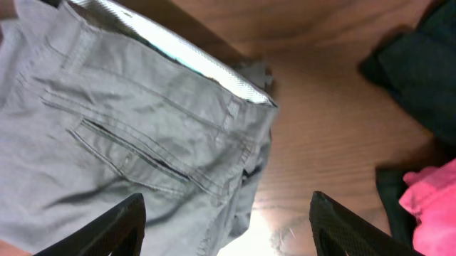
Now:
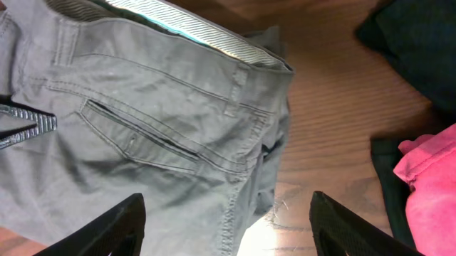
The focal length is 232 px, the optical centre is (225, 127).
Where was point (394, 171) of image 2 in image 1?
[399, 202]
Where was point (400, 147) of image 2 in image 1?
[404, 178]
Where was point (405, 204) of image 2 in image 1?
[412, 236]
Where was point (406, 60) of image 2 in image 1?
[408, 95]
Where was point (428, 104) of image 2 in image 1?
[431, 137]
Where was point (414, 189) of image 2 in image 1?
[420, 222]
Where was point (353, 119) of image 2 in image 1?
[357, 150]
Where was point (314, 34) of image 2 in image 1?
[320, 68]
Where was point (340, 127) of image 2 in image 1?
[346, 157]
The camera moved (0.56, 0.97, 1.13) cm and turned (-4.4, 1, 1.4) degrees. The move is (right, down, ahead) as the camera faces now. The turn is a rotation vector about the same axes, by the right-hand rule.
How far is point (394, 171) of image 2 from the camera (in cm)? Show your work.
Match in image 1: (399, 202)
Lens distortion: small
Without the rotation = (399, 202) rotated by (4.4, -1, -1.4) degrees = (391, 178)
Parallax in y = 178 - 171 = 7 px, too small to triangulate
Depth: about 21.8 cm
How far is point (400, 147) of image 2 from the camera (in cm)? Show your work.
Match in image 1: (404, 178)
Lens distortion: small
Without the rotation = (404, 178) rotated by (4.4, -1, -1.4) degrees = (396, 155)
Parallax in y = 155 - 147 = 8 px, too small to triangulate
Depth: about 21.9 cm
